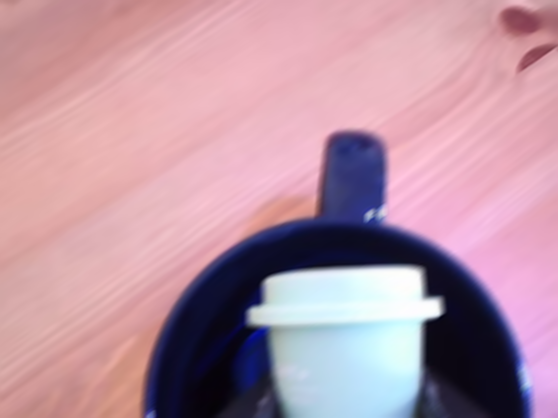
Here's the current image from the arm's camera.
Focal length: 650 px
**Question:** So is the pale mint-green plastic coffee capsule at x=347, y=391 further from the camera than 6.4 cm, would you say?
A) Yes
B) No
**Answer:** A

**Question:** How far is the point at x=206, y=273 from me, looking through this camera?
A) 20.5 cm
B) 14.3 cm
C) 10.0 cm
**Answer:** B

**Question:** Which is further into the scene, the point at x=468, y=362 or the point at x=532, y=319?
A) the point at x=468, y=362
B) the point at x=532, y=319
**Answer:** B

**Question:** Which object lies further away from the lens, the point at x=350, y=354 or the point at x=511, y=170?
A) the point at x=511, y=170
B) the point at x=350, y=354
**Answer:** A

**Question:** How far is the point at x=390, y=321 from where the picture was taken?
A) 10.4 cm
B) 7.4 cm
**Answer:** A

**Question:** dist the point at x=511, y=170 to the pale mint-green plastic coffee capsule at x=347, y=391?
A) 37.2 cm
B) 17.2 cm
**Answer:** B

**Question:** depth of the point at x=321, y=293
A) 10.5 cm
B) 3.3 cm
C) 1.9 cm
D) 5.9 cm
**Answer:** A

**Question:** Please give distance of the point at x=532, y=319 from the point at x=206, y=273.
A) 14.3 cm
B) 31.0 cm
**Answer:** A

